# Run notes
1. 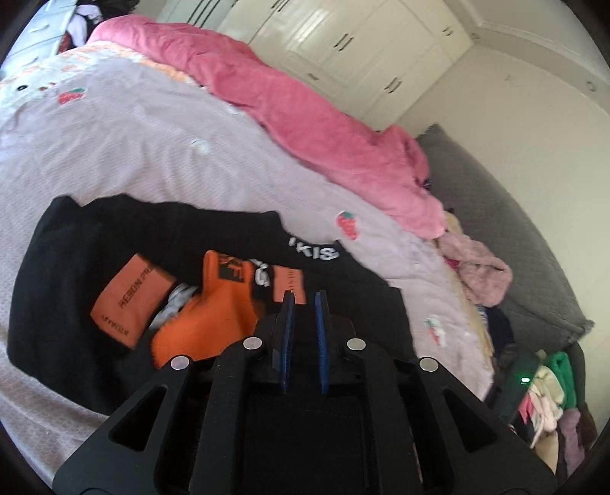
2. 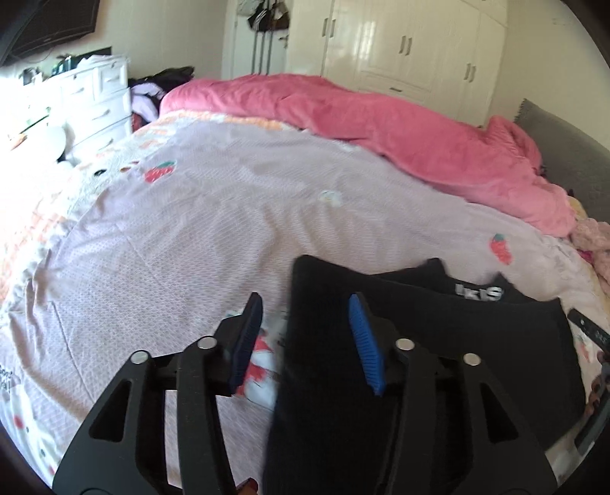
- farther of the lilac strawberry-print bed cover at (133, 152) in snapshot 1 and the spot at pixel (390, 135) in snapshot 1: the spot at pixel (390, 135) in snapshot 1
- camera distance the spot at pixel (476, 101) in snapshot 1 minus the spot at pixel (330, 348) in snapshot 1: 1.5 metres
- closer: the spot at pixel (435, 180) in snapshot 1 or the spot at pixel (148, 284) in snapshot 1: the spot at pixel (148, 284) in snapshot 1
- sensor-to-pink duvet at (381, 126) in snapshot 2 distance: 0.5 metres
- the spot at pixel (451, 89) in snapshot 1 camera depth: 1.9 metres
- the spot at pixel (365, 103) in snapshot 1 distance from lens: 2.4 metres
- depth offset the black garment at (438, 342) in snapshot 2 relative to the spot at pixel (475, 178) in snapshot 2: -0.2 metres
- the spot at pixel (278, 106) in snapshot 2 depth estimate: 0.5 metres
